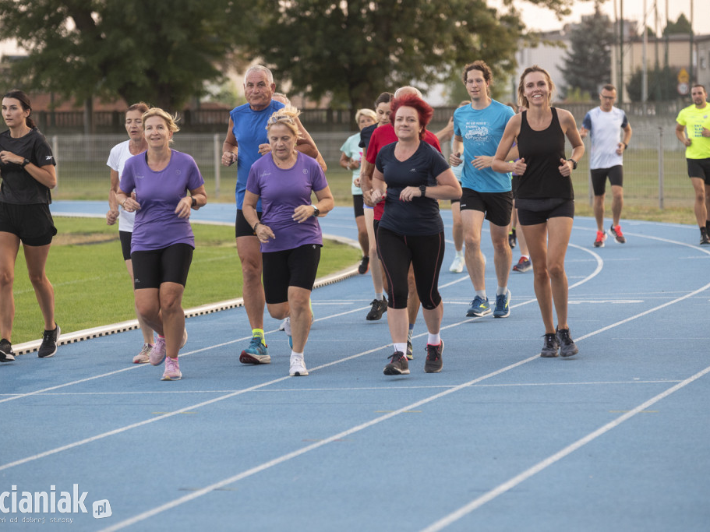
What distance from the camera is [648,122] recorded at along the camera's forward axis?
4751 centimetres

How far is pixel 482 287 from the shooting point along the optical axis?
10.6 meters

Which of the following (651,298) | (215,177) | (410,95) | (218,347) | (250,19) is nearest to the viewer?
(410,95)

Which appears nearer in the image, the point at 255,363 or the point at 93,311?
the point at 255,363

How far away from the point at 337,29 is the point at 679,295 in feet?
124

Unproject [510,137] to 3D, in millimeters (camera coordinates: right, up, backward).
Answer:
(1222, 1013, -8450)

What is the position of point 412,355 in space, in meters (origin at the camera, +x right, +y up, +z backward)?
(0.46, -0.71, -8.48)

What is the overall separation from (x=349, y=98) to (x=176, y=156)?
42.0m

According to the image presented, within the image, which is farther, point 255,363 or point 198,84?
point 198,84

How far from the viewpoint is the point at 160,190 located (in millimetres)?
7740

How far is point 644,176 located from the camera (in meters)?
26.3

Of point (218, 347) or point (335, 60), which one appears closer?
point (218, 347)

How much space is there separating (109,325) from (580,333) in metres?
4.54

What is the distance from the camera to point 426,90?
51.4 metres

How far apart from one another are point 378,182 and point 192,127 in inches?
1827

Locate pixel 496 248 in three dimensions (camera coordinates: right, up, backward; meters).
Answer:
(1.39, 0.17, -10.55)

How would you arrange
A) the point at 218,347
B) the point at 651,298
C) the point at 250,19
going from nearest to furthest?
the point at 218,347 < the point at 651,298 < the point at 250,19

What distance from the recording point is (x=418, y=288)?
7.91 m

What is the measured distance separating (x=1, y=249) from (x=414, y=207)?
3473 millimetres

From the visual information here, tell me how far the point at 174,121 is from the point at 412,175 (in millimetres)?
1967

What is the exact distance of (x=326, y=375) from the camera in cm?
783

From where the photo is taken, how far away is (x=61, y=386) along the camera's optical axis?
302 inches

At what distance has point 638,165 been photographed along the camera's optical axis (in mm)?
26555
